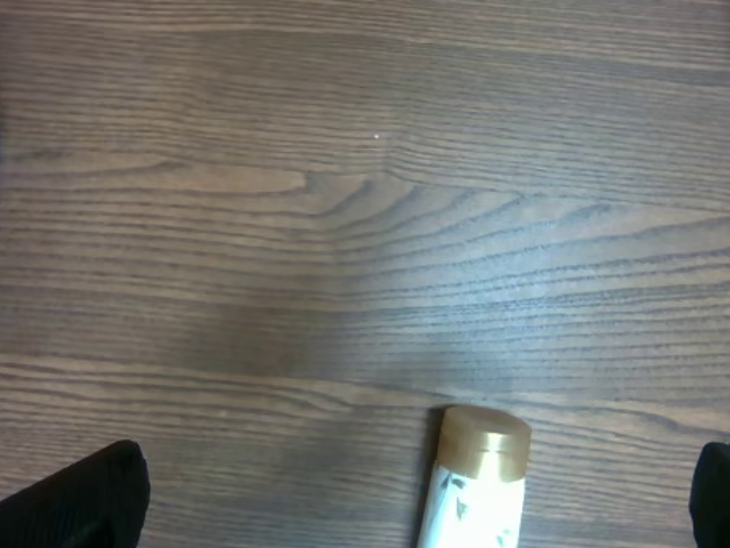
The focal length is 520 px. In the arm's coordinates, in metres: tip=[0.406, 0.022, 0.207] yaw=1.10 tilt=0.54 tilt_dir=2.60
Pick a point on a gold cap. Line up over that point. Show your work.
Gold cap: pixel (483, 436)
Spot straight below the gripper: (394, 376)
Offset right in the picture ~ 0.044 m
Offset up in the picture ~ -0.027 m
Picture right, in the arm's axes = (cos(yaw), sin(yaw)) = (cos(1.10), sin(1.10)) = (0.454, 0.891)
Picture up, in the arm's axes = (-sin(yaw), cos(yaw)) = (-0.891, 0.454)
Move = offset right * picture right + offset up * picture up = 0.044 * (0.454, 0.891) + (-0.027) * (-0.891, 0.454) = (0.044, 0.027) m
Target = tip + move = (0.406, 0.022) + (0.044, 0.027) = (0.450, 0.049) m
Length of the move = sqrt(0.044**2 + 0.027**2) = 0.052 m
Already lined up (within 0.02 m)? 0.052 >= 0.02, so no
